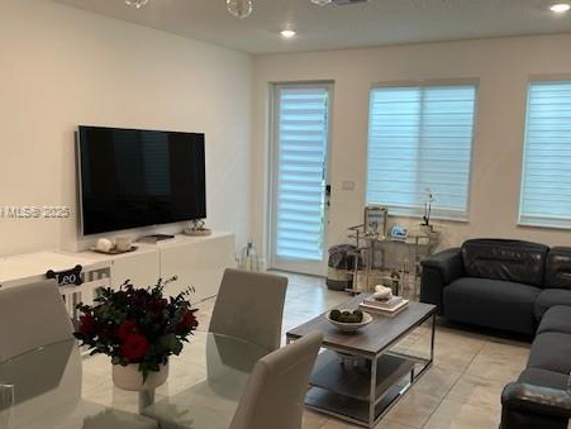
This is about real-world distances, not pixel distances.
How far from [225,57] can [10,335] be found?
176 inches

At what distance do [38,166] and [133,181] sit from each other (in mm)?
879

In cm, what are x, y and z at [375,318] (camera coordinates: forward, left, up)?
(370, -61, -71)

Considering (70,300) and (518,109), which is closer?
(70,300)

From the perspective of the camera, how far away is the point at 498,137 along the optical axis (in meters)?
5.35

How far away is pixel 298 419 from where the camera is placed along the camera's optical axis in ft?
6.31

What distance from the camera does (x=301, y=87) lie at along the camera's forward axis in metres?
6.59

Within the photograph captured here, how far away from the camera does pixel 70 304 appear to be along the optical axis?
13.3 ft

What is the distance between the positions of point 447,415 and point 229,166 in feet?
13.0

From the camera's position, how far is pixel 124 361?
198cm

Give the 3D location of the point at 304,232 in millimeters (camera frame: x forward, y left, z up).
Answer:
(6755, -238, -220)

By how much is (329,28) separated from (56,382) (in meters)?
3.95

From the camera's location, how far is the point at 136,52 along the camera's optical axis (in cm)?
506

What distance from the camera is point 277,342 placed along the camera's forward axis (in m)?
2.82

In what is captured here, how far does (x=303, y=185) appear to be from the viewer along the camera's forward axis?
670 cm

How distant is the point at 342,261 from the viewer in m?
6.11

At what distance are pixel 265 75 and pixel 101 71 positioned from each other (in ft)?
7.82

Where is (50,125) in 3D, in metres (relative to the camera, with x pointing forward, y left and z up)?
(4.36, 1.86, 0.70)

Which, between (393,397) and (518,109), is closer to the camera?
(393,397)

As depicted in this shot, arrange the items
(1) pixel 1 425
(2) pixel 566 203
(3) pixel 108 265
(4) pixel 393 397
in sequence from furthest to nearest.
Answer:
(2) pixel 566 203 > (3) pixel 108 265 > (4) pixel 393 397 > (1) pixel 1 425

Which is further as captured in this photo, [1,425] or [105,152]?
[105,152]

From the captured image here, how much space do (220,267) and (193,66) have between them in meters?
2.13

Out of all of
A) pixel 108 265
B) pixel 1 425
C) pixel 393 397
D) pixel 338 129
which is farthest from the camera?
pixel 338 129
